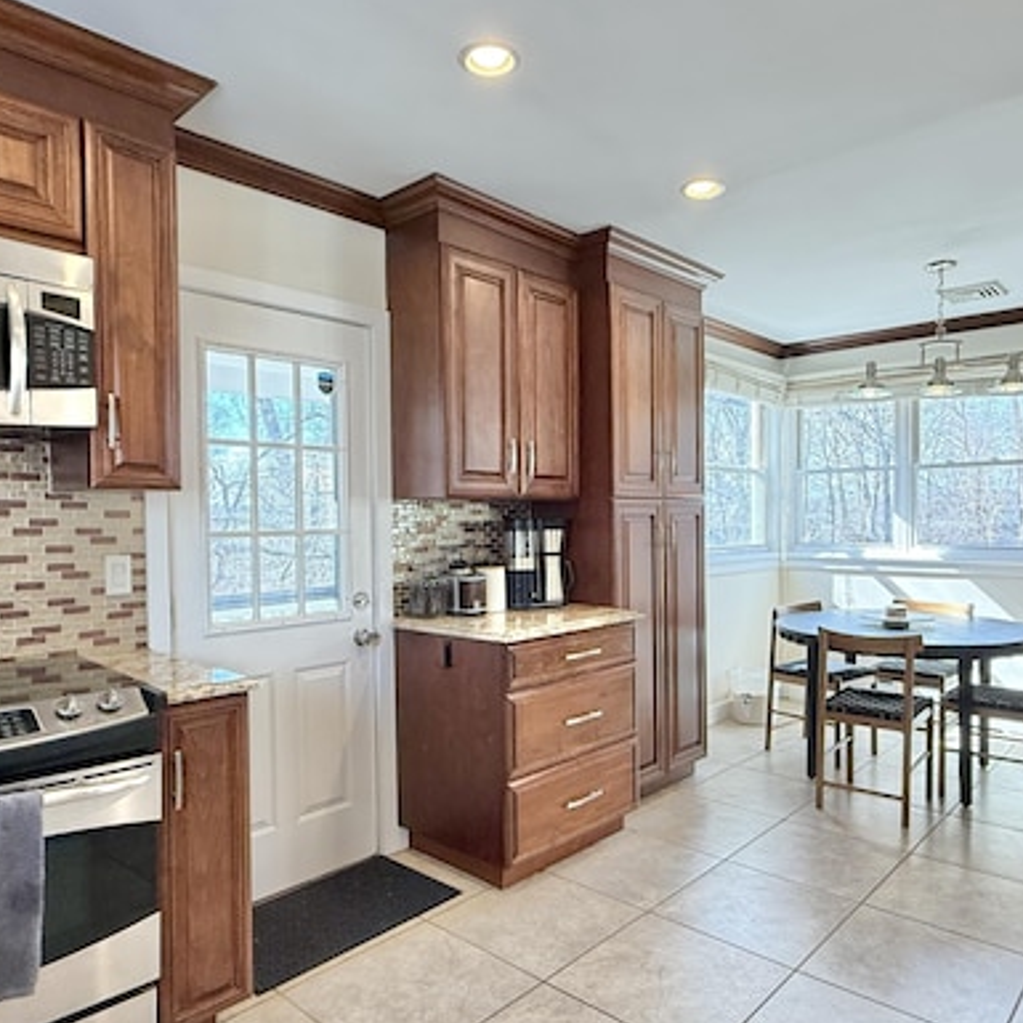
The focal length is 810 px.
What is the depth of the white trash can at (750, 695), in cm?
516.4
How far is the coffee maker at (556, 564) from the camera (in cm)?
362.1
